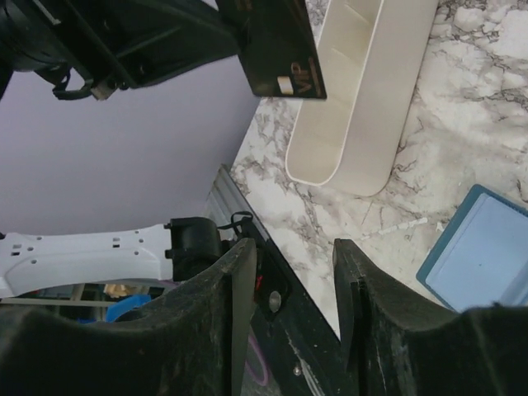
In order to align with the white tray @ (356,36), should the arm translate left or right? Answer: I'm going with right.
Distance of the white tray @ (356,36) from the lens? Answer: Maybe 0.450 m.
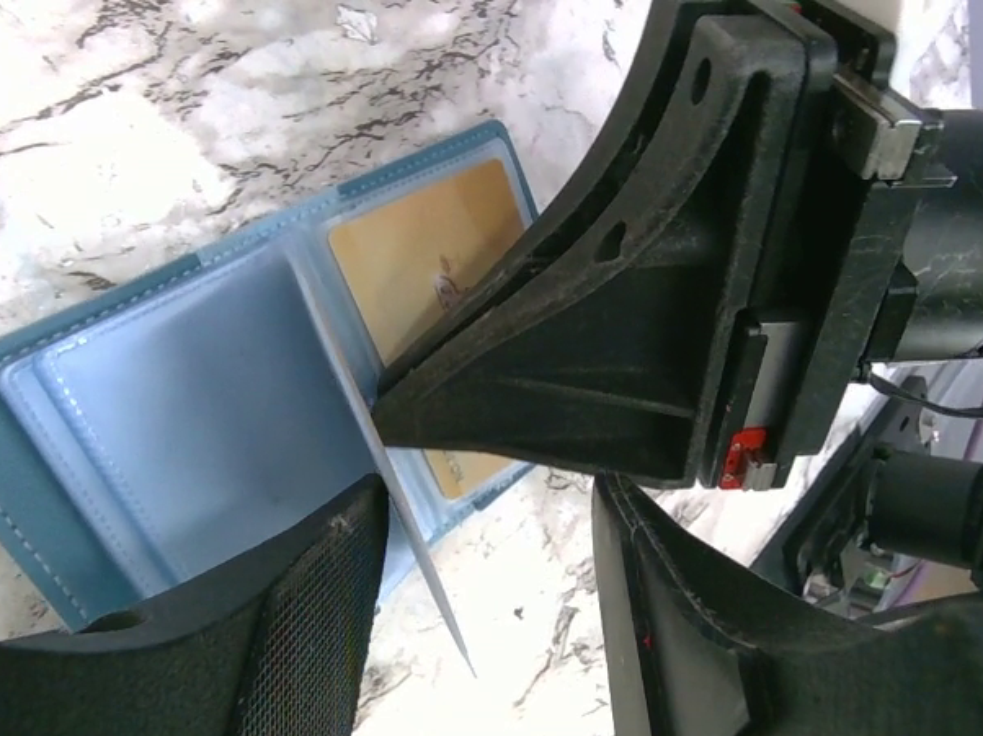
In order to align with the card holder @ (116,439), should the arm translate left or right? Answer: I'm going with left.
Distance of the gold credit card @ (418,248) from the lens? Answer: Maybe 0.191 m.
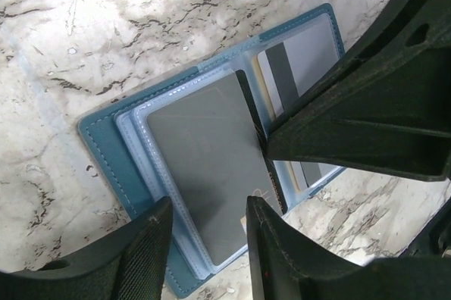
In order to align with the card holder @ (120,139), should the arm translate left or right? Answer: I'm going with left.
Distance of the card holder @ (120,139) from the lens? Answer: Maybe 0.140 m.
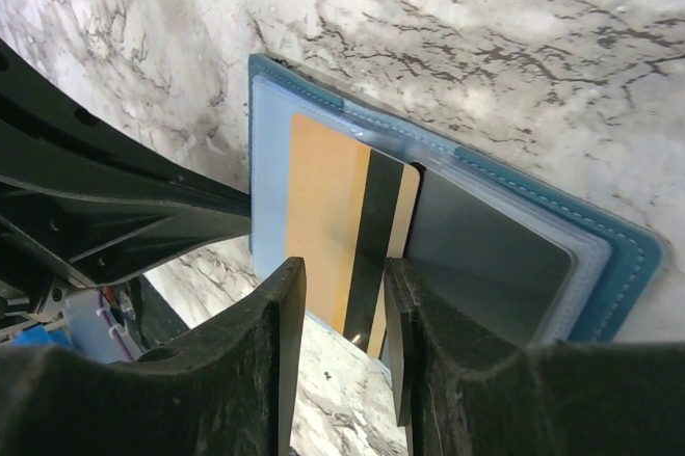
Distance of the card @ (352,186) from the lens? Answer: Maybe 0.155 m.
